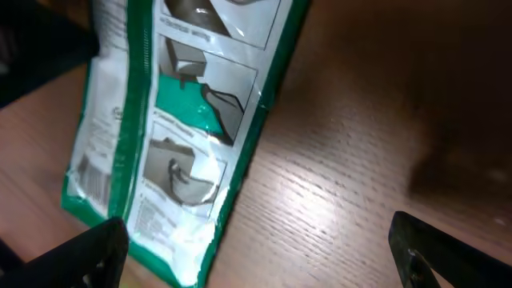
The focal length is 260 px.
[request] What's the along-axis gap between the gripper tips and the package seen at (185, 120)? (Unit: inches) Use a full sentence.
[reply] The package seen at (185, 120) lies ahead of the gripper tips, along the gripper axis, by 2.8 in.
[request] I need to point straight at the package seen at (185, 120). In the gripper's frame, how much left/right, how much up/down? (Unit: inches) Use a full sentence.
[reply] The alignment correction needed for the package seen at (185, 120) in the gripper's frame is 1.6 in to the left and 0.8 in up.
